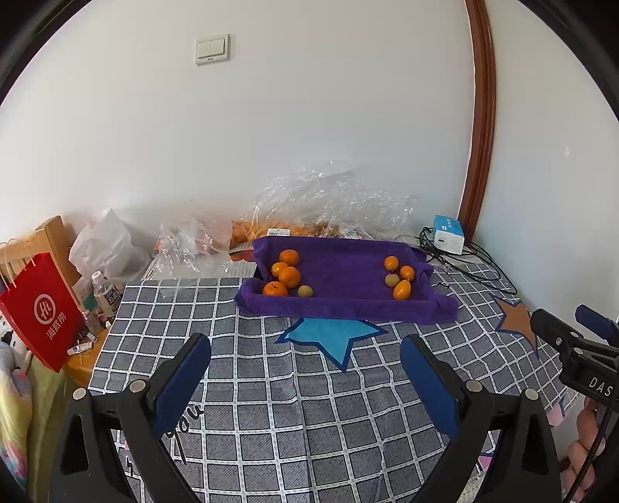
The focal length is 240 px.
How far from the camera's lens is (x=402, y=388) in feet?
0.89

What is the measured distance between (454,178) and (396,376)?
666mm

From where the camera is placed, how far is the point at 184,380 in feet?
0.26

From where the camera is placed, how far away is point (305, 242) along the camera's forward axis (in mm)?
528

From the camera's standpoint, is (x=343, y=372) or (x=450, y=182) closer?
(x=343, y=372)

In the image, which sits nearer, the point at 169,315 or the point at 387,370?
the point at 387,370

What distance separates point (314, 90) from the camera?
0.47 m

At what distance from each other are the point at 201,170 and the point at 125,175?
0.824 feet

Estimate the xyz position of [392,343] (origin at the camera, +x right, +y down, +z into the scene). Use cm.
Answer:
(13.5, 11.6, 33.9)

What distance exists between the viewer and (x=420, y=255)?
52.2 cm

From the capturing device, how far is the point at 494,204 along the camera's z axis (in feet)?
1.84

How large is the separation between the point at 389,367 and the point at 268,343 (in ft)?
0.59

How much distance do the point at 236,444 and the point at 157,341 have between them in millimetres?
208

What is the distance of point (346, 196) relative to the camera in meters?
0.59

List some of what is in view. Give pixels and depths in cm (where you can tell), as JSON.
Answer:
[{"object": "white-blue box", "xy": [448, 234], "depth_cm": 55.4}, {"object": "purple cloth tray", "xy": [348, 306], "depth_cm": 36.8}, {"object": "red paper bag", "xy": [39, 310]}]

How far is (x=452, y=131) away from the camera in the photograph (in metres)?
0.54

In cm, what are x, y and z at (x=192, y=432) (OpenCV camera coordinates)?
(-13.4, 19.4, 21.0)

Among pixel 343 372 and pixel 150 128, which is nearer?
pixel 343 372
